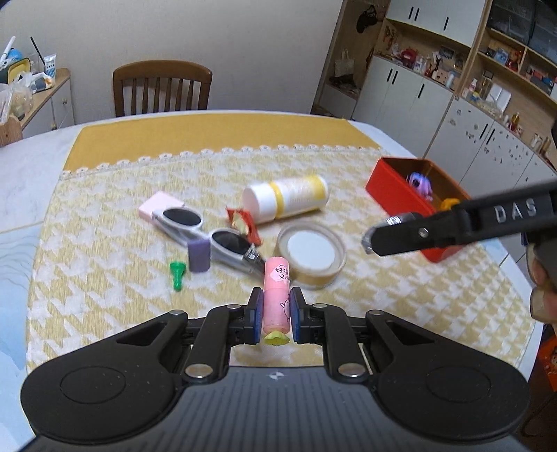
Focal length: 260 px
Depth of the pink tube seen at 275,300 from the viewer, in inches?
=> 5.6
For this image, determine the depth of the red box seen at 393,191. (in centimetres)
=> 37.1
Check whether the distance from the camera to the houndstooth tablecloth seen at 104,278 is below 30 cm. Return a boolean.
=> True
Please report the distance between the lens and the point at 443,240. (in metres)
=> 0.103
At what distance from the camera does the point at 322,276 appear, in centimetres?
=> 24.9
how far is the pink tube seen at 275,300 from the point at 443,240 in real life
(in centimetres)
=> 9.3
